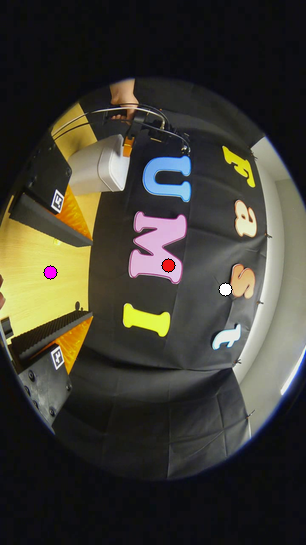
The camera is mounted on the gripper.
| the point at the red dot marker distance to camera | 27.6 inches |
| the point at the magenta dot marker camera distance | 17.5 inches |
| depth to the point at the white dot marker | 27.6 inches |
